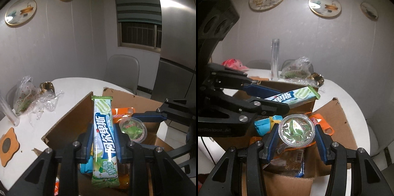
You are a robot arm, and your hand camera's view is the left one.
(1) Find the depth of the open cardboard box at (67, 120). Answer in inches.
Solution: I'd estimate 5.7 inches.
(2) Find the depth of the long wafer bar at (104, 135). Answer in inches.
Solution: I'd estimate 4.1 inches.
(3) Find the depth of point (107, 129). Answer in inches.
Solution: I'd estimate 4.4 inches.
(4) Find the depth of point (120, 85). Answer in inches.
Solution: I'd estimate 44.0 inches.
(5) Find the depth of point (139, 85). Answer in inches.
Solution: I'd estimate 75.9 inches.
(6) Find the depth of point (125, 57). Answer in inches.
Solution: I'd estimate 37.6 inches.
